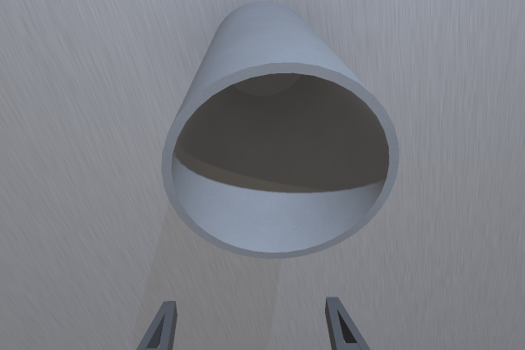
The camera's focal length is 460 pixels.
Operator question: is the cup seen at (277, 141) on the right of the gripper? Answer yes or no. yes
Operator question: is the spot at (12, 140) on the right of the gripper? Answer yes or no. no
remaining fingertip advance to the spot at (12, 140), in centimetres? 13.3 cm ahead.
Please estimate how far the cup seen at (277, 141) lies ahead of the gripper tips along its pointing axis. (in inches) 3.6 in more.
